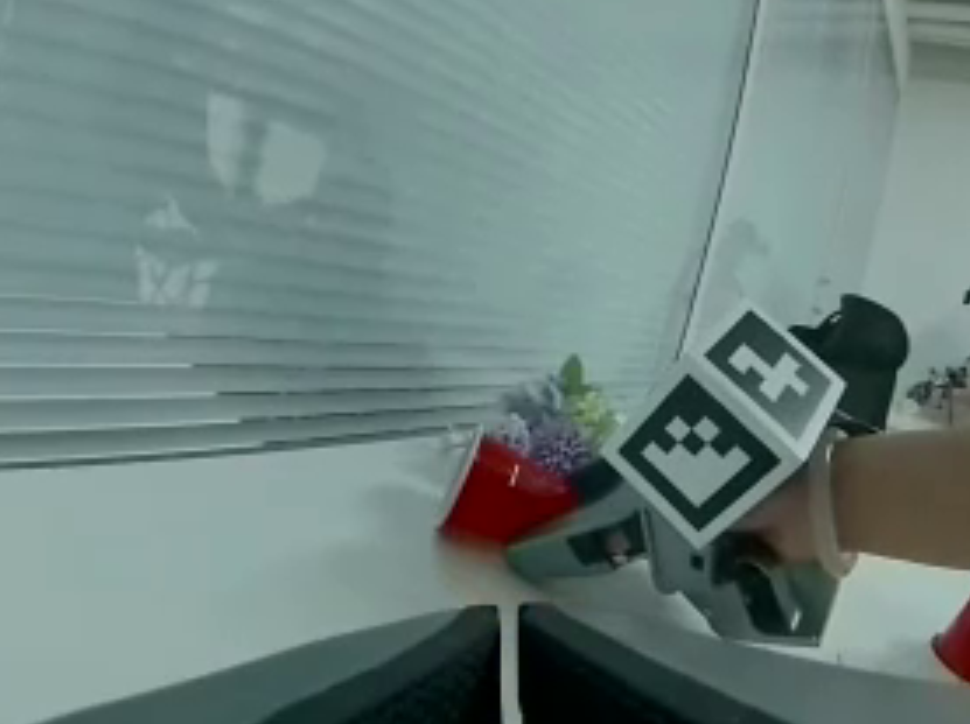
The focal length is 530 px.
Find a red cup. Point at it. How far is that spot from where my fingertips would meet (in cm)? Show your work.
Where the fingertips would meet: pixel (525, 595), depth: about 11.0 cm
Red cup: pixel (499, 501), depth: about 32.0 cm
Ahead = object depth - fingertip depth = 32.0 - 11.0 = 21.0 cm
Right of the fingertips: about -0.2 cm
Down from the fingertips: about 3.9 cm
Distance = sqrt(ahead^2 + right^2 + down^2) = sqrt(21.0^2 + (-0.2)^2 + 3.9^2) = 21.4 cm
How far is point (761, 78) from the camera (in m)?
0.88
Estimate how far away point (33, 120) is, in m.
0.23
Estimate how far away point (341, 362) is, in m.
0.44
